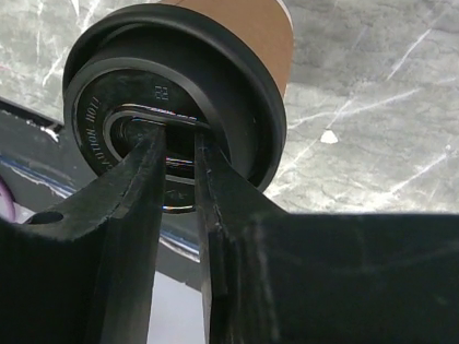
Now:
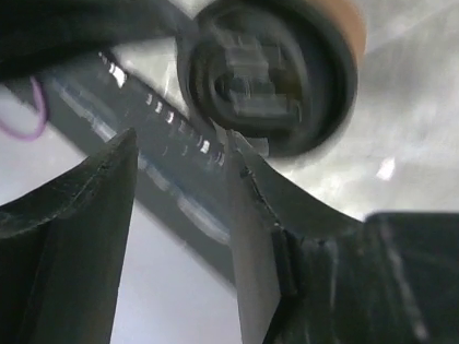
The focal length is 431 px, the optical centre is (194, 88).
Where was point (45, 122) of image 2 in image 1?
[12, 204]
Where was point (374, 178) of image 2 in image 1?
[322, 144]
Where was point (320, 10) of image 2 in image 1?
moved
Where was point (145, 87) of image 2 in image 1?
hidden
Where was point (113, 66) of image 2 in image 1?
[43, 127]
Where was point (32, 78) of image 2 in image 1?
moved
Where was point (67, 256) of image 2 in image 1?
on the gripper
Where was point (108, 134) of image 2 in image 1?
[69, 194]
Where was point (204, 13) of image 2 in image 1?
moved
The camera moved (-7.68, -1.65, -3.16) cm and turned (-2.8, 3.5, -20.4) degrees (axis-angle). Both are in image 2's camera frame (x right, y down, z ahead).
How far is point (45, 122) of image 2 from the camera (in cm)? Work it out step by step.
Match in image 1: (12, 204)
Lens distortion: small
Without the rotation = (12, 204) rotated by (2.8, -3.5, 20.4) degrees = (-44, 109)
Parallax in x = -44 − 45 = -89 px
Pixels from centre = -44 − 194 = -238 px
Depth = (focal length × move right − pixels from centre × move ahead) ÷ parallax = (431 × (-7.68) − (-238) × (-3.16)) ÷ (-89) = (-3310.08 − 752.08) ÷ (-89) = -4062.16 ÷ (-89) = 45.6 cm
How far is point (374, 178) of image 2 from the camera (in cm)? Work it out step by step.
Match in image 1: (322, 144)
Lens distortion: small
Without the rotation = (322, 144) rotated by (2.8, -3.5, 20.4) degrees = (270, 158)
Parallax in x = 270 − 374 = -104 px
Pixels from centre = 270 − 194 = 76 px
Depth = (focal length × move right − pixels from centre × move ahead) ÷ parallax = (431 × (-7.68) − 76 × (-3.16)) ÷ (-104) = (-3310.08 − (-240.16)) ÷ (-104) = -3069.92 ÷ (-104) = 29.5 cm
